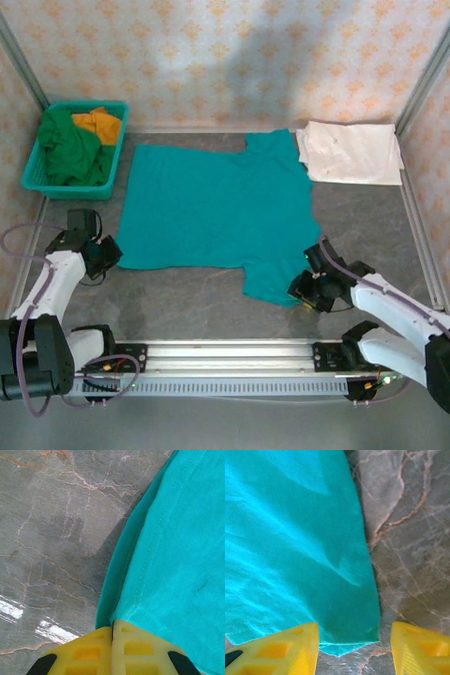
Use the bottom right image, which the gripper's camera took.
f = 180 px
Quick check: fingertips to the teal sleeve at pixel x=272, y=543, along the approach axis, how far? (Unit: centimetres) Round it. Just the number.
2

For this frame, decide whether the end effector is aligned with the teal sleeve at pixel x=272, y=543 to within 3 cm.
No

